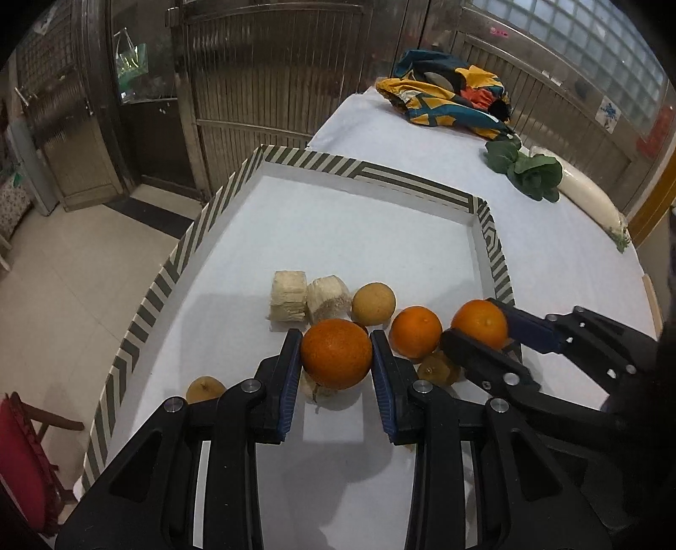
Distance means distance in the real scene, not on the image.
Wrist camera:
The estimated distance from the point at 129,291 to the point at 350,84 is 50 inches.
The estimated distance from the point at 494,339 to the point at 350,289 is 4 inches.
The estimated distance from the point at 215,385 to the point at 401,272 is 6 inches.
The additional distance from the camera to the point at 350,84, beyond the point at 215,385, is 17 inches.
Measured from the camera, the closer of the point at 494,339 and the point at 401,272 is the point at 494,339.
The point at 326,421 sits 5 inches from the camera.
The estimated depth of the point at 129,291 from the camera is 38 inches.
